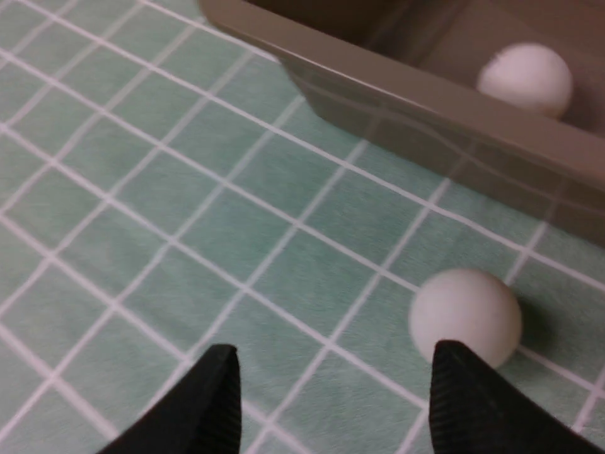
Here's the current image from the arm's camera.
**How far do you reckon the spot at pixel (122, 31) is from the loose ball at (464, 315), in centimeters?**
31.2cm

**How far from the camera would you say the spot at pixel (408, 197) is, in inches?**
11.6in

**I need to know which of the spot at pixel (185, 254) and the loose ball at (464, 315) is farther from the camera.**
the spot at pixel (185, 254)

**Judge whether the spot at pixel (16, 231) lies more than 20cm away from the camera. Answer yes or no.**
yes

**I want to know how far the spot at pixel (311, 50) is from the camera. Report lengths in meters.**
0.211m

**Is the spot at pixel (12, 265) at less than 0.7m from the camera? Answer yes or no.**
yes

